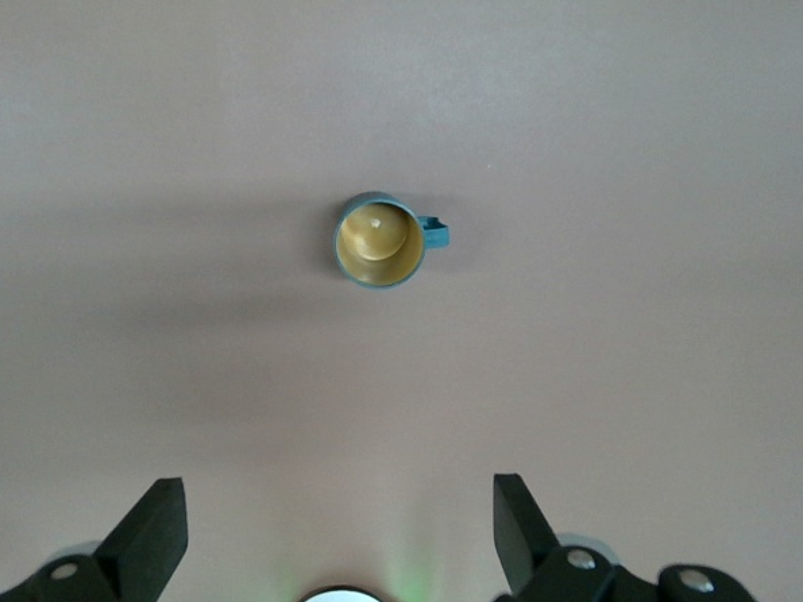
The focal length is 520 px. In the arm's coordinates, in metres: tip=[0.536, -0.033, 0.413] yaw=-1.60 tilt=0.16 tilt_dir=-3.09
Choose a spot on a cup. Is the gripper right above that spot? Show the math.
Cup: pixel (381, 242)
Where the gripper would land: (354, 247)
Offset right in the picture: about 0.028 m
Offset up in the picture: about 0.005 m
Picture right, in the arm's axes = (cos(yaw), sin(yaw)) = (cos(-1.60), sin(-1.60)) = (-0.029, -1.000)
Picture up, in the arm's axes = (-sin(yaw), cos(yaw)) = (1.000, -0.029)
Move = offset right * picture right + offset up * picture up = 0.028 * (-0.029, -1.000) + 0.005 * (1.000, -0.029) = (0.004, -0.028) m
Target = tip + move = (0.536, -0.033) + (0.004, -0.028) = (0.540, -0.061) m
Length of the move = sqrt(0.004^2 + (-0.028)^2) = 0.028 m
Lined up (within 0.02 m)? 0.028 >= 0.02, so no
